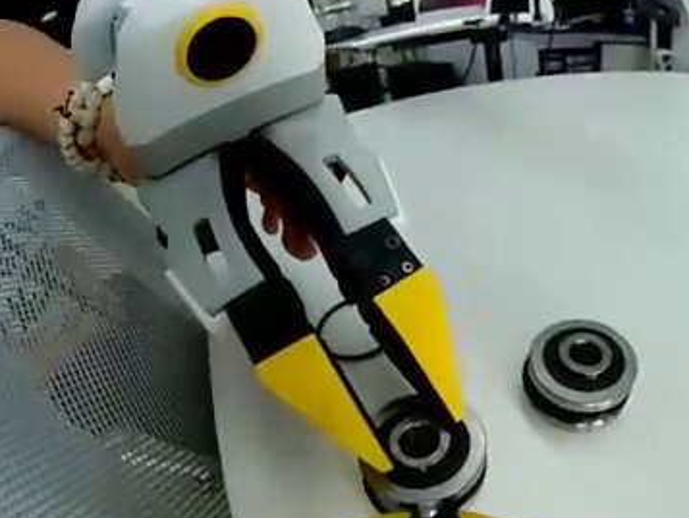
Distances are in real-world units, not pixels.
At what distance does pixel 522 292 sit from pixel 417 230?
0.286ft

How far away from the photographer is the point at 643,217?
21.3 cm

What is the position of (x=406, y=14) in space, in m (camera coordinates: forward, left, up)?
(4.897, -0.652, 3.409)

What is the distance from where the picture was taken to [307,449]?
14.6 cm

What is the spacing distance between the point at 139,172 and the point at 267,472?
122 mm

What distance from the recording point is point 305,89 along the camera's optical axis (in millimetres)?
142

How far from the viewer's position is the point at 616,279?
0.572ft

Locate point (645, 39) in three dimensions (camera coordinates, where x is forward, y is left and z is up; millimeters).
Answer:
(1647, -1621, 1381)

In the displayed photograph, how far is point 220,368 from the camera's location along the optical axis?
0.198 m

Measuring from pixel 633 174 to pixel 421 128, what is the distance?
239 millimetres

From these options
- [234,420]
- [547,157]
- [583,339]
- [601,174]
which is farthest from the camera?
[547,157]

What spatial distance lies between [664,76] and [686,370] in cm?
86.1

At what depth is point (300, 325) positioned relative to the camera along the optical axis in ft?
0.390

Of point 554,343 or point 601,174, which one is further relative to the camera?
point 601,174

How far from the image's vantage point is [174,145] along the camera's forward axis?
0.131m

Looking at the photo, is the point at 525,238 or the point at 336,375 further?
the point at 525,238

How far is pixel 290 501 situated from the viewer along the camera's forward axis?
0.421 ft
